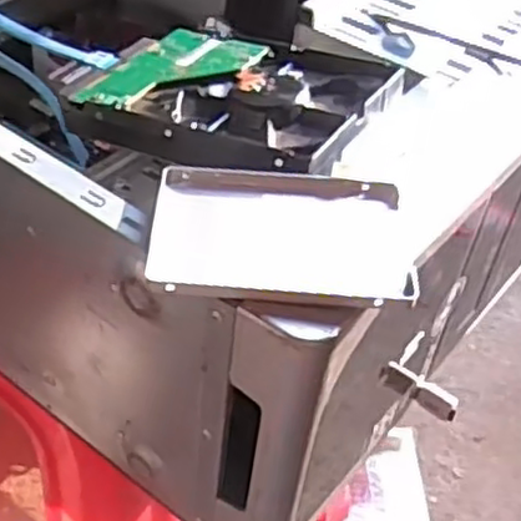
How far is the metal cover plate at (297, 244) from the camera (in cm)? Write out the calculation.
Endpoints: (149, 230), (412, 249)
Actual span ≈ 10.6 cm
Apparent span = √((412 − 149)² + (249 − 230)²) = 264 px
Focal length ≈ 830 px
Distance = focal length × actual span ÷ apparent span = 830 × 10.6 ÷ 264 = 33.3 cm
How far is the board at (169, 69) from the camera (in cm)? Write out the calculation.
Endpoints: (69, 101), (256, 42)
Actual span ≈ 10.4 cm
Apparent span = √((256 − 69)² + (101 − 42)²) = 196 px
Distance = focal length × actual span ÷ apparent span = 830 × 10.4 ÷ 196 = 44.0 cm
